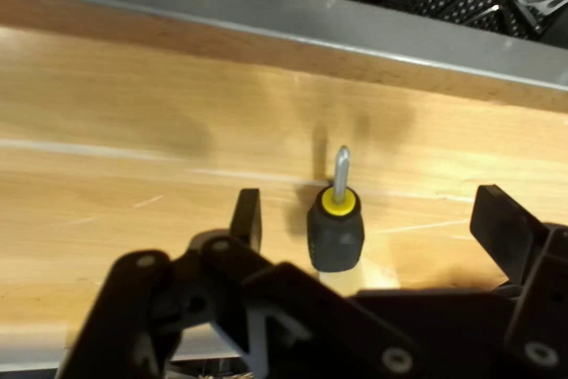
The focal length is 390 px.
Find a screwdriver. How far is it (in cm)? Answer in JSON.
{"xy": [334, 213], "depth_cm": 18.9}
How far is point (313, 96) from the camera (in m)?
0.153
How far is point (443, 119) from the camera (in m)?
0.169
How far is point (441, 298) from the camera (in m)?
0.092
